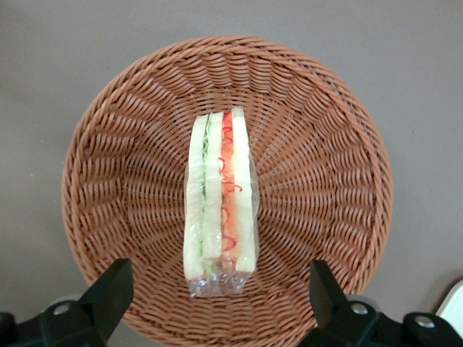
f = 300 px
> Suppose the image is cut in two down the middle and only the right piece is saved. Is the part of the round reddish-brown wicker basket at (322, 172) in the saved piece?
yes
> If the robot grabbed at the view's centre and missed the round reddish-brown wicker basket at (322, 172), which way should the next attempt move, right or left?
right
